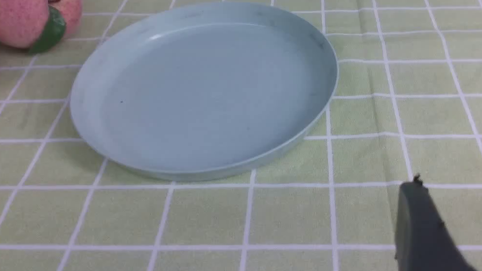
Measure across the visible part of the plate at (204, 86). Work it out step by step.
Real size ≈ 18.7 cm
Opposite edges: (73, 122), (337, 61)
Size in pixels = √((337 − 73)² + (122 − 61)²) = 271 px
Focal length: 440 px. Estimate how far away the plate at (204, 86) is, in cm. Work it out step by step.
Depth = focal length × real size ÷ size in pixels = 440 × 18.7 ÷ 271 = 30.4 cm
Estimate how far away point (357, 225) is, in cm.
24.4
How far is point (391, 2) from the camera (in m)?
0.413
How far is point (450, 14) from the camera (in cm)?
39.3
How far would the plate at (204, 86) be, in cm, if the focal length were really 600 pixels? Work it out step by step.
Depth = focal length × real size ÷ size in pixels = 600 × 18.7 ÷ 271 = 41.4 cm
